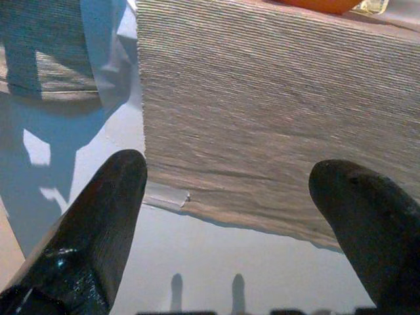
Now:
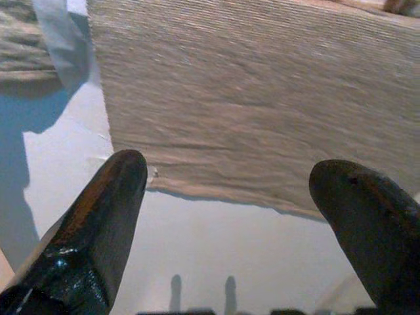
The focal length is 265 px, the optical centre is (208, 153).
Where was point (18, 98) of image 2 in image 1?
[57, 115]
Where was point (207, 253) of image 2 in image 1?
[232, 280]
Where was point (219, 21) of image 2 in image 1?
[276, 49]
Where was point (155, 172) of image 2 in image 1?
[188, 196]
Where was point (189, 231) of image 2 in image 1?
[216, 257]
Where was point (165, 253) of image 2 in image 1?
[188, 276]
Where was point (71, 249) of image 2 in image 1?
on the gripper
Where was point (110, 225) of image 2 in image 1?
on the gripper
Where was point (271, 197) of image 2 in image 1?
[309, 230]
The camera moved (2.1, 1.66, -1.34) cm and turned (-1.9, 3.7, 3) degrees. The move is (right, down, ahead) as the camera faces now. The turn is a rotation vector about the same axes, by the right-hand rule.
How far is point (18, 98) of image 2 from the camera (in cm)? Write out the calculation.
In image 1: (57, 115)
Lens distortion: small
Without the rotation = (57, 115) rotated by (1.9, -3.7, -3) degrees = (30, 113)
Shift in y = 113 − 98 = 15 px
Pixels from centre = 113 − 153 = -40 px
Depth = (focal length × move down − pixels from centre × move ahead) ÷ shift = (265 × 1.66 − (-40) × (-1.34)) ÷ 15 = (439.9 − 53.6) ÷ 15 = 386.3 ÷ 15 = 25.8 cm
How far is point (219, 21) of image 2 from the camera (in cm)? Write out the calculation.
In image 1: (276, 49)
Lens distortion: small
Without the rotation = (276, 49) rotated by (1.9, -3.7, -3) degrees = (253, 37)
Shift in x = 253 − 219 = 34 px
Pixels from centre = 253 − 208 = 45 px
Depth = (focal length × move right − pixels from centre × move ahead) ÷ shift = (265 × 2.1 − 45 × (-1.34)) ÷ 34 = (556.5 − (-60.3)) ÷ 34 = 616.8 ÷ 34 = 18.1 cm
